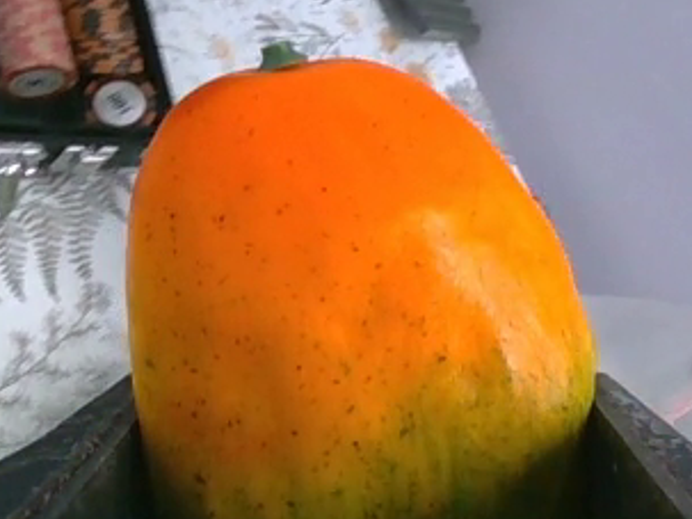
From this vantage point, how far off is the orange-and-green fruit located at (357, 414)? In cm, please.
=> Its depth is about 11 cm.
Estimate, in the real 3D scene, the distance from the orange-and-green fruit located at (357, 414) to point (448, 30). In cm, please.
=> Straight line: 74 cm.
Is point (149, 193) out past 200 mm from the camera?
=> No
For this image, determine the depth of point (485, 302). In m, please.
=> Its depth is about 0.11 m.
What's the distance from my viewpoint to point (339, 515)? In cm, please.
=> Around 11 cm.
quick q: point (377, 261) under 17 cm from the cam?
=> Yes
